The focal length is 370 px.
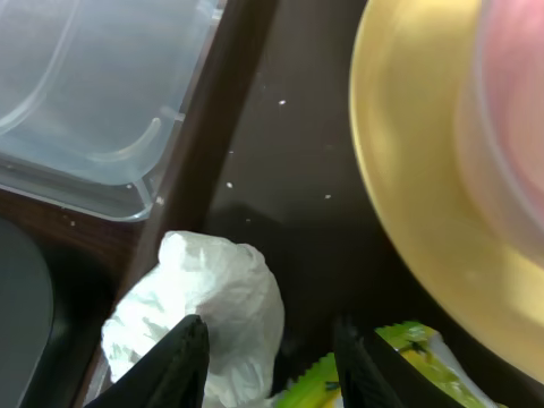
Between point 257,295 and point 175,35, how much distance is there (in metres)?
0.108

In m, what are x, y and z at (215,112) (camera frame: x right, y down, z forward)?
(-0.020, -0.033, 0.133)

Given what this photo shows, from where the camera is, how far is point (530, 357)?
10.7cm

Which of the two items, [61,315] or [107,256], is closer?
[61,315]

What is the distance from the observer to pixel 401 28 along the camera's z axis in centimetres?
12.6

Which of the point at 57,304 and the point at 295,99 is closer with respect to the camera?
the point at 57,304

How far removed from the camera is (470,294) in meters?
0.115

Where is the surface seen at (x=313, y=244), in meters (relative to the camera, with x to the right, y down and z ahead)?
(0.014, 0.014, 0.130)

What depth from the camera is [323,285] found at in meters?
0.128

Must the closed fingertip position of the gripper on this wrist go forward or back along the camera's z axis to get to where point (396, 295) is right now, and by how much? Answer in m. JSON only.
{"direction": "forward", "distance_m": 0.030}

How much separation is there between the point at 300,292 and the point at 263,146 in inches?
2.16

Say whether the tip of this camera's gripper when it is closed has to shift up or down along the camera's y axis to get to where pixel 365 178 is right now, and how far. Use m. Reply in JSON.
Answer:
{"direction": "up", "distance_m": 0.042}

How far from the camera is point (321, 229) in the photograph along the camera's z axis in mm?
131

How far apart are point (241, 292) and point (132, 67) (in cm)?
10.3

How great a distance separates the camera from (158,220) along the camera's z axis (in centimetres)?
12.5

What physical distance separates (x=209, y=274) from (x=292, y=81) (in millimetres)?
82

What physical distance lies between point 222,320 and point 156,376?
0.116ft

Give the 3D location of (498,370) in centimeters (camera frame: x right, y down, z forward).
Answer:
(7.3, 5.4, 11.8)

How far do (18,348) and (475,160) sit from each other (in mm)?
135

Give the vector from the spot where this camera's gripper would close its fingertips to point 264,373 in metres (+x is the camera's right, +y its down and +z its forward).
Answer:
(0.000, 0.012, 0.005)

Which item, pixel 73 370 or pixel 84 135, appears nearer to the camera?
pixel 73 370

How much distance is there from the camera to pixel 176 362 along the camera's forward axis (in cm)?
7.0

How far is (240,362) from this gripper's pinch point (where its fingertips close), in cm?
1.1

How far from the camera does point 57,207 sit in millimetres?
142

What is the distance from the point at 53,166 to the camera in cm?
14.1
